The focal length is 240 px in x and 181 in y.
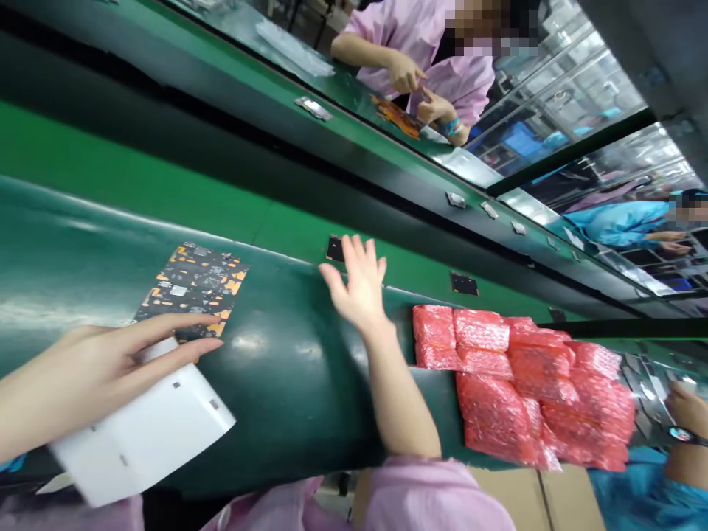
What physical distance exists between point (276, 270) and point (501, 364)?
0.444 m

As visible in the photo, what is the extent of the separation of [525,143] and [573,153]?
8.296ft

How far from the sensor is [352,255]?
0.317 metres

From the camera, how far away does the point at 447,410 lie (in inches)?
17.10

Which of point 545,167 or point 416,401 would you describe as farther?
point 545,167

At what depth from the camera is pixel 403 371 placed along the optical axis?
0.972ft

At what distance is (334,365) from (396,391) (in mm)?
102

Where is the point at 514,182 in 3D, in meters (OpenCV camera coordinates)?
(0.586, -0.403, 0.922)

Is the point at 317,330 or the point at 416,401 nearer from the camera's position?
the point at 416,401

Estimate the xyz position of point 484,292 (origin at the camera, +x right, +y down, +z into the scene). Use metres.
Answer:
(0.360, 0.102, 0.690)

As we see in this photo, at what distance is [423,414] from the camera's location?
11.46 inches

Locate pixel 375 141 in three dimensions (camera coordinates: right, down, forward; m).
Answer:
(0.059, -0.473, 0.690)

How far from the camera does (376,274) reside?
0.337 metres

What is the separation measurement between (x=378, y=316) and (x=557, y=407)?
16.30 inches

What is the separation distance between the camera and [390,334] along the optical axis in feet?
1.008

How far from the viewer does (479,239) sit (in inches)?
30.36

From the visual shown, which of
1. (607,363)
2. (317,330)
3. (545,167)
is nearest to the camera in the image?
(317,330)

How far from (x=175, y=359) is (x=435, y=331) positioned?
0.387 metres

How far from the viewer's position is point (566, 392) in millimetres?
402

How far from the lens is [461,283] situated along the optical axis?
2.022ft

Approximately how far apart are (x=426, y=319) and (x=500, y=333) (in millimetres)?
157

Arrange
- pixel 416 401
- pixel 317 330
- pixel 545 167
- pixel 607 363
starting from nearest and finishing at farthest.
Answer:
pixel 416 401 < pixel 317 330 < pixel 607 363 < pixel 545 167
